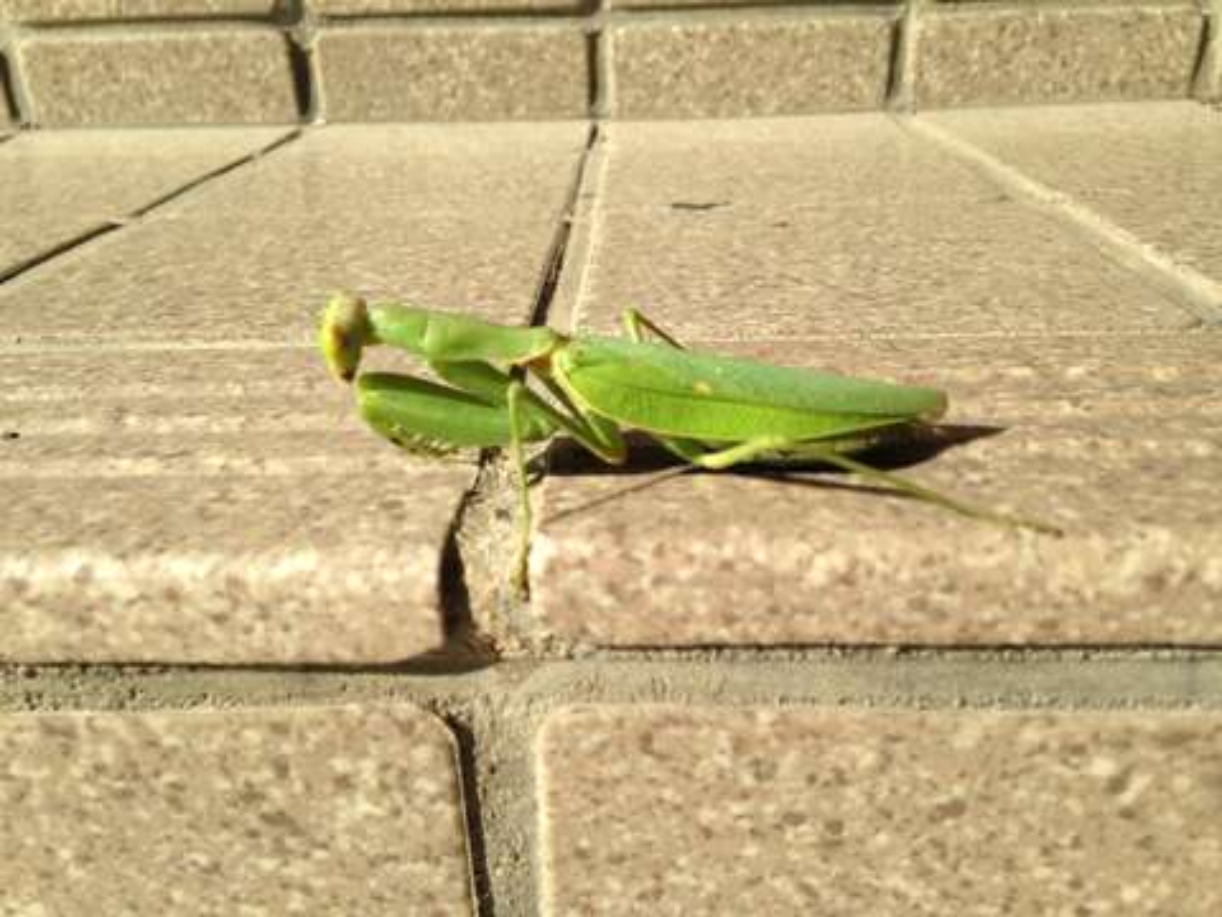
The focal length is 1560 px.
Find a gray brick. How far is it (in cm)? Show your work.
Position in the image: (159, 77)
Opposite edges: (26, 77), (291, 77)
Size in pixels = 291 − 26 = 265 px
Real size ≈ 7.9 cm
Depth = focal length × real size / size in pixels = 1560 × 7.9 / 265 = 46.5 cm
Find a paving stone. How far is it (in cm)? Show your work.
Position in the image: (841, 243)
Opposite edges: (591, 217), (1197, 319)
Size in pixels = √((1197 − 591)² + (319 − 217)²) = 615 px
Real size ≈ 11.3 cm
Depth = focal length × real size / size in pixels = 1560 × 11.3 / 615 = 28.7 cm
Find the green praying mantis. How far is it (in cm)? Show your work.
Position in the image: (619, 401)
Opposite edges: (324, 355), (1052, 528)
Size in pixels = √((1052 − 324)² + (528 − 355)²) = 748 px
Real size ≈ 9.7 cm
Depth = focal length × real size / size in pixels = 1560 × 9.7 / 748 = 20.2 cm
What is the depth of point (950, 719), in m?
0.18
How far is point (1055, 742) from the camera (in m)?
0.18
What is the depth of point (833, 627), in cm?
17.8
